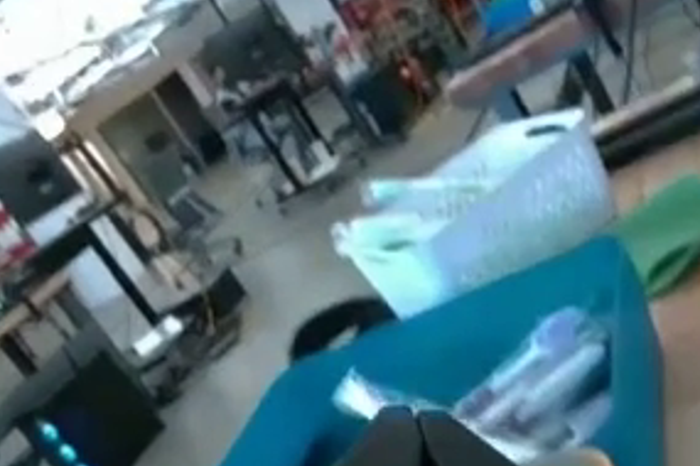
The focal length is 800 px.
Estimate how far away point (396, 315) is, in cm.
70.0
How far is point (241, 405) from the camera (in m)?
3.57
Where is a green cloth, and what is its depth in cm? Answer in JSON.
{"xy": [669, 229], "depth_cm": 53.9}
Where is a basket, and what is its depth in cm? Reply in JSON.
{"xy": [514, 202], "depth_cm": 58.2}
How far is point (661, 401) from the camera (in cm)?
40.1
